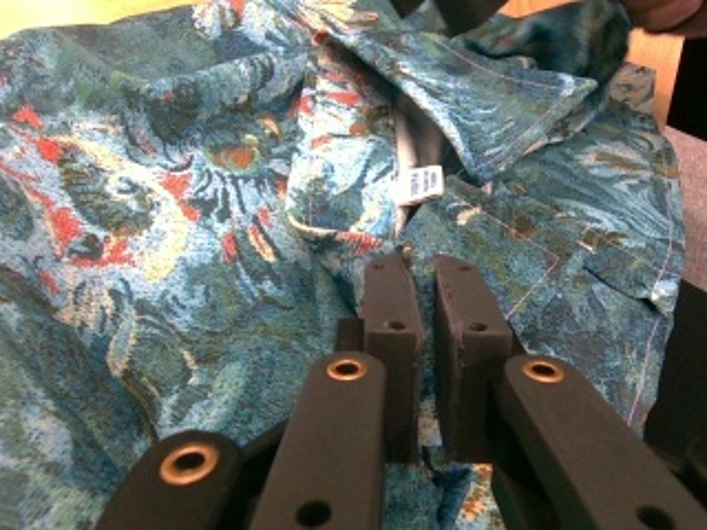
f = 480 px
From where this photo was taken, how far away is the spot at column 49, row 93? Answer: I'd estimate 16.0 cm.
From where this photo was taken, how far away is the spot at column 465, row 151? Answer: I'd estimate 16.7 cm.
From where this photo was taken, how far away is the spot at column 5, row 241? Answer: I'd estimate 9.9 cm.
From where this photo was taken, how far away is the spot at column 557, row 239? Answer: I'd estimate 17.4 cm.
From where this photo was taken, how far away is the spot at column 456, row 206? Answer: I'd estimate 16.4 cm.
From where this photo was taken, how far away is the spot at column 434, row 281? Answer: I'd estimate 11.6 cm.
